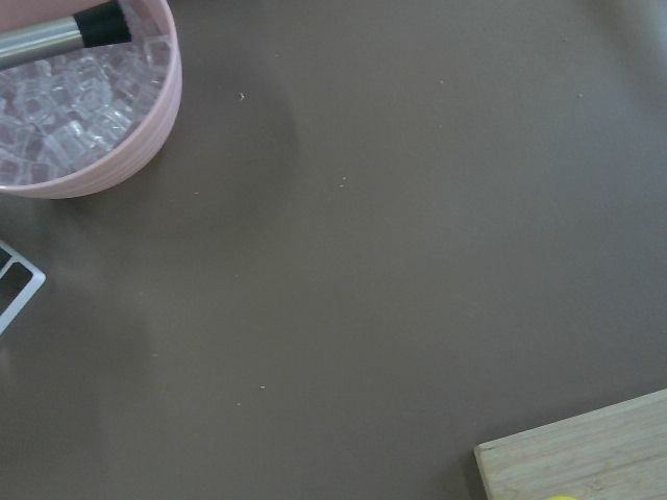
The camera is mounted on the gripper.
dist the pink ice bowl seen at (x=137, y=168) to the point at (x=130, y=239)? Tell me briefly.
66 millimetres or so.

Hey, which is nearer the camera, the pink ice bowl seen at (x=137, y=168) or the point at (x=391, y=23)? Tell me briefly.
Closer: the pink ice bowl seen at (x=137, y=168)

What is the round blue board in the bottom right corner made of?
It's not round or blue; it's a straight-edged, pale wooden board.

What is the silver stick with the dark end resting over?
A pink container of clear cubes

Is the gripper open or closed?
The gripper's fingers can't be clearly seen, so it's not possible to tell.

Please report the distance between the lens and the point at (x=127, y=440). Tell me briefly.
I'd say 375 millimetres.

